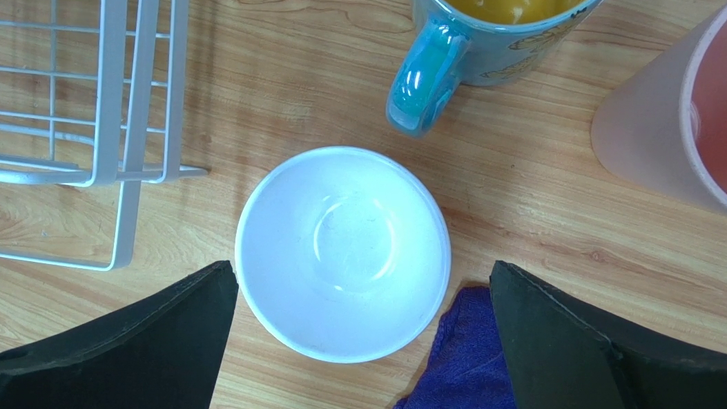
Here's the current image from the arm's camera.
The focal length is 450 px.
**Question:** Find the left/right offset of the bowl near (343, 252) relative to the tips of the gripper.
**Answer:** Close to 1.3cm left.

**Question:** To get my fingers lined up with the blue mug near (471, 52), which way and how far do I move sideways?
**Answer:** It comes to 4.6cm right.

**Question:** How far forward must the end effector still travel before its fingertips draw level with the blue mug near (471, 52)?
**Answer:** Around 9.1cm forward.

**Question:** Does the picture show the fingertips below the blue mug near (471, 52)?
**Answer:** Yes.

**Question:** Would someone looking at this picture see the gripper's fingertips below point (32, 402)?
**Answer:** No.

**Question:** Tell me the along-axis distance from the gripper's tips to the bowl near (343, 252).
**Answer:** About 8.4cm along the axis.

